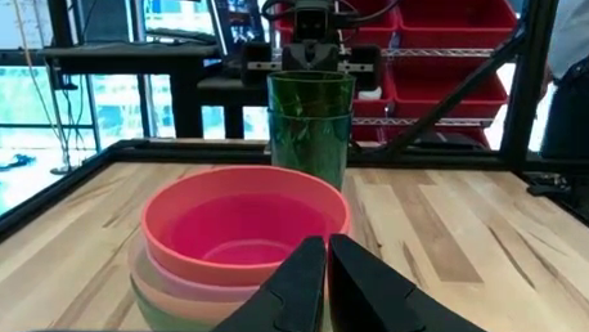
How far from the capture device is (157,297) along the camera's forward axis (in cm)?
25.1

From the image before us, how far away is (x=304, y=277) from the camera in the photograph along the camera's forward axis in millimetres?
77

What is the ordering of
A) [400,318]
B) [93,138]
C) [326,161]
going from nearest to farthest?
[400,318]
[326,161]
[93,138]

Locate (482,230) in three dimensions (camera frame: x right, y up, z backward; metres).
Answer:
(0.235, -0.081, -0.521)

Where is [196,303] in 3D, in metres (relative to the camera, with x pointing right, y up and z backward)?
(-0.059, -0.082, -0.244)

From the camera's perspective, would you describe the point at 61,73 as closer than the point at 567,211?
No

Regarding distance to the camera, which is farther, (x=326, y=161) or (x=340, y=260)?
(x=326, y=161)

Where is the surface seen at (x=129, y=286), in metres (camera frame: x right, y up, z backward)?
(-0.162, -0.117, -0.396)

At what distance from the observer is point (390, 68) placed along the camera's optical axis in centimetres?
282.1

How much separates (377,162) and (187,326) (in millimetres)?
557

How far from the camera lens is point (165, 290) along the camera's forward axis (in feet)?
0.819

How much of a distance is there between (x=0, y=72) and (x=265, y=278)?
2765mm

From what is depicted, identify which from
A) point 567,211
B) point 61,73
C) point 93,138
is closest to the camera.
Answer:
point 567,211

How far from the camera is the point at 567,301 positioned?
388 mm

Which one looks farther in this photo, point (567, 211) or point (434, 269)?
point (567, 211)

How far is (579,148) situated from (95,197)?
0.842m

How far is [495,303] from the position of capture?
1.256ft

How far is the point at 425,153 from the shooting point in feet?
2.542

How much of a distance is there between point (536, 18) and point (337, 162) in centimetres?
47.9

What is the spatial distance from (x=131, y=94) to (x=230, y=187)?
290.7 centimetres

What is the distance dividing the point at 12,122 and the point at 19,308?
247.6cm

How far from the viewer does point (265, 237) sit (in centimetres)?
36.0

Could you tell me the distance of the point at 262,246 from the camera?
14.01 inches
